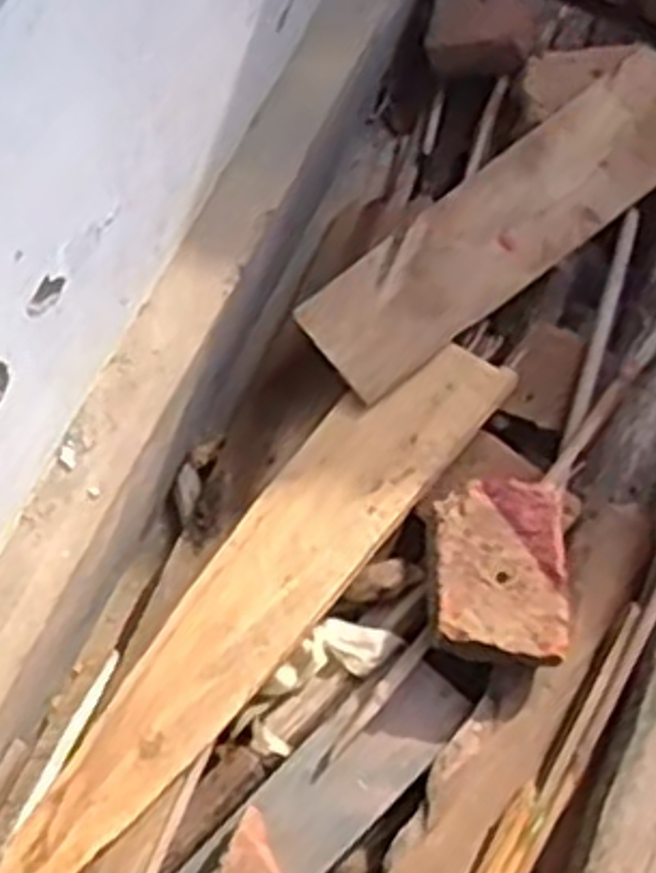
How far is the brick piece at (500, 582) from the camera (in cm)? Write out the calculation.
Edges: (500, 476), (500, 656)
Real span ≈ 16.0 cm
Span in the image = 656 - 476 = 180 px
Focal length ≈ 1210 px
Depth = focal length × real span / span in the image = 1210 × 16.0 / 180 = 107.6 cm
